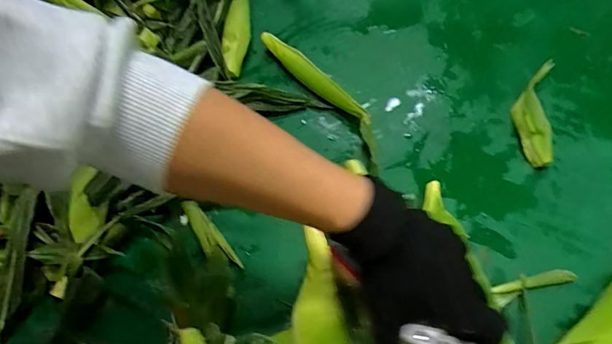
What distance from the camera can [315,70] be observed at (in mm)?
624

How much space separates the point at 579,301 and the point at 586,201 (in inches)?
5.15

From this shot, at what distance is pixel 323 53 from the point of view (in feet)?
2.20

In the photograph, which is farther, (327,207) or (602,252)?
(602,252)

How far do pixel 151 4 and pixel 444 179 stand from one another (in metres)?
0.53

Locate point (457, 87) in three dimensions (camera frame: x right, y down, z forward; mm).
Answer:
(224, -125, 591)

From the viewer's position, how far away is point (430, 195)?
0.48 m

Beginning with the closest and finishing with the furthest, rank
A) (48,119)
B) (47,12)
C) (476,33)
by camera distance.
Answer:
(48,119) → (47,12) → (476,33)

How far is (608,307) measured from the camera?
0.37m

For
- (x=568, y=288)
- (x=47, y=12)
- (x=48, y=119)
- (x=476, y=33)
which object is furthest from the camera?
(x=476, y=33)

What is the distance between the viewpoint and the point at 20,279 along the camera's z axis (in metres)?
0.50

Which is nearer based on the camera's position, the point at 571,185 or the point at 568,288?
the point at 568,288

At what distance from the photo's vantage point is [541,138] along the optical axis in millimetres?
507

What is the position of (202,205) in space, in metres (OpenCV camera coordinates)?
(-0.128, 0.044, 0.535)

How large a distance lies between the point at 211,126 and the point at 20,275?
39.7 cm

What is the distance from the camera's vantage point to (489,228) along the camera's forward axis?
48.6 cm

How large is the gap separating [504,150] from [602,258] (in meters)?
0.18

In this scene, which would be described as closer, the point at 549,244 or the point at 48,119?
the point at 48,119

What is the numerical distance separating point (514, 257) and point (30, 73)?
1.569 ft

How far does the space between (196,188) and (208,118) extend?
0.05 meters

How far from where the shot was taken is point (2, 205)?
1.777ft

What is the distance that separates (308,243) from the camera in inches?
16.59

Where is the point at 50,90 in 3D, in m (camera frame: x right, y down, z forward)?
(-0.119, -0.038, 0.211)
